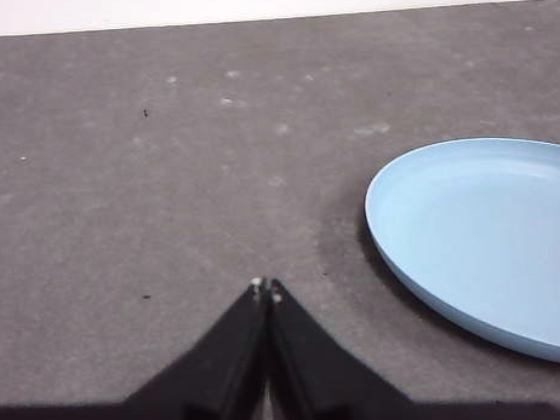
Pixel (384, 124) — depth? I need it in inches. 19.0 in
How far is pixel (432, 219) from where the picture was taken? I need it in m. 0.355 m
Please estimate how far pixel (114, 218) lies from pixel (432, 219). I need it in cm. 20.7 cm
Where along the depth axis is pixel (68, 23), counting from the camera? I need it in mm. 705 mm
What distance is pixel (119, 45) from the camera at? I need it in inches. 26.1 in
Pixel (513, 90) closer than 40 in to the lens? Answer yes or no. Yes
